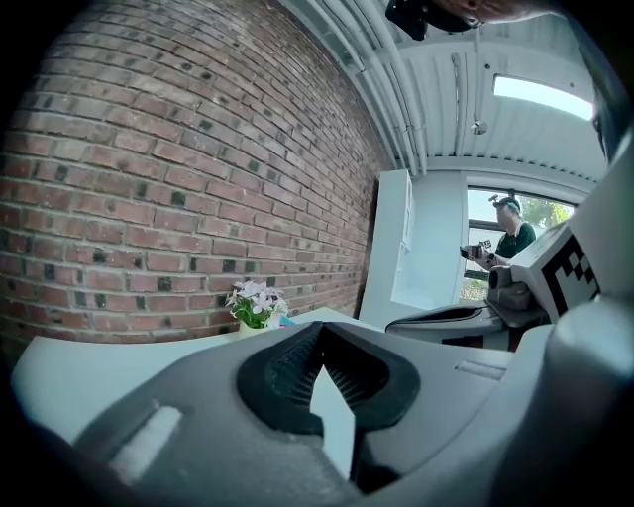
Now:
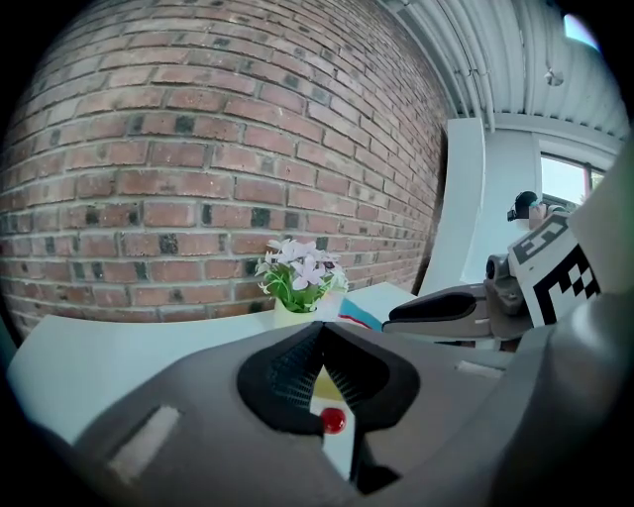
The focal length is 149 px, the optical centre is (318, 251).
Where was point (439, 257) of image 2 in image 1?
[372, 283]
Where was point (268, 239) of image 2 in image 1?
[234, 281]
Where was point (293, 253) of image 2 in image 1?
[252, 290]
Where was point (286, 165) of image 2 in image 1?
[247, 230]
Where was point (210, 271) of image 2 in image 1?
[192, 303]
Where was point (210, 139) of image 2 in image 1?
[197, 212]
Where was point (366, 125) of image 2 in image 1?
[305, 194]
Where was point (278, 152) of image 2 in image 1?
[242, 221]
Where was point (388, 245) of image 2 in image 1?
[325, 278]
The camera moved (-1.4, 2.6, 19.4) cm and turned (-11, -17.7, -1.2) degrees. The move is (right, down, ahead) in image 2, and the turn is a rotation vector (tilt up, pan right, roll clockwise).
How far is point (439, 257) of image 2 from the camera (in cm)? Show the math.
In image 1: (372, 283)
Lens distortion: too large to triangulate
Depth by eye: about 84.5 cm
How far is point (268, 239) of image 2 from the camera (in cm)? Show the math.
In image 1: (234, 281)
Lens distortion: too large to triangulate
Depth by eye: about 33.6 cm
